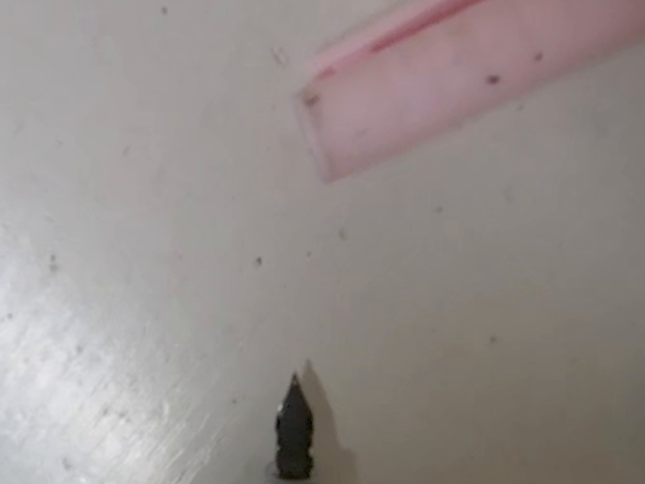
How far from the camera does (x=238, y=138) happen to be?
101 millimetres

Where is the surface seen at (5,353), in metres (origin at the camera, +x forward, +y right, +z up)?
(0.103, -0.054, -0.018)

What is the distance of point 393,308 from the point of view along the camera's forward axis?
0.106 metres

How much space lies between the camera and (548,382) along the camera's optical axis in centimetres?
10.9

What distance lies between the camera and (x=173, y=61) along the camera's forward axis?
0.098 meters

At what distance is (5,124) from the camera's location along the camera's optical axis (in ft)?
0.321

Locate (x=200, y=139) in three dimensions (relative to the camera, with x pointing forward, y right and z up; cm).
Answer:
(10.0, -1.9, 1.4)

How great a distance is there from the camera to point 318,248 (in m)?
0.104

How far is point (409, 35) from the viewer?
3.79 inches

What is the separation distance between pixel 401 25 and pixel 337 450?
2.51 inches

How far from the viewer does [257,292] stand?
4.11 inches

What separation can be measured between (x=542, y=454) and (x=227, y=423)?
5.3 centimetres

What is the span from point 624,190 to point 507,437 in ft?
0.134

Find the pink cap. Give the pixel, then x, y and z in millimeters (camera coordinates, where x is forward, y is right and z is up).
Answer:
[514, 34], at (92, 24, 25)

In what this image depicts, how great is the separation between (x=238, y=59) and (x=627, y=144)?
2.33 inches
